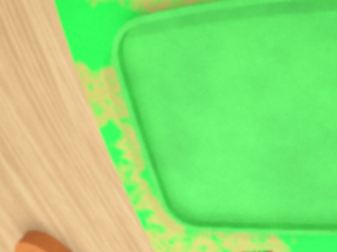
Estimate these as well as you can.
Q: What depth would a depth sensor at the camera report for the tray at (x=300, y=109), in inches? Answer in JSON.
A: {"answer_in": 9.1}
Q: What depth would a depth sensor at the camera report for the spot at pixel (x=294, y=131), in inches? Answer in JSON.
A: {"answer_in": 9.4}
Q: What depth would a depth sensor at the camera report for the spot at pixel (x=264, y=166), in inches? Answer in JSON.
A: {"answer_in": 10.4}
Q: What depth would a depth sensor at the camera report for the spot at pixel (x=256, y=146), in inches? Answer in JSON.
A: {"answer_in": 10.2}
